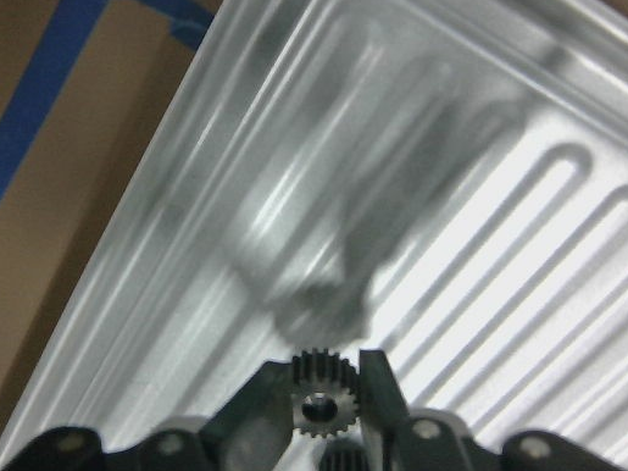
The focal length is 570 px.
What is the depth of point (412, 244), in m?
0.153
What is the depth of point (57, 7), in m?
0.136
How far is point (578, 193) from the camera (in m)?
0.143
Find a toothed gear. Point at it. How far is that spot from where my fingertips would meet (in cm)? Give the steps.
Where the fingertips would meet: at (317, 384), depth ≈ 16.0 cm
Toothed gear: at (323, 376), depth ≈ 14.1 cm
Forward = object depth − fingertip depth = 14.1 − 16.0 = -1.9 cm
Right of the fingertips ≈ 0.0 cm
Down from the fingertips ≈ -0.9 cm
Straight-line distance = √(forward² + right² + down²) = √((-1.9)² + 0.0² + (-0.9)²) = 2.1 cm
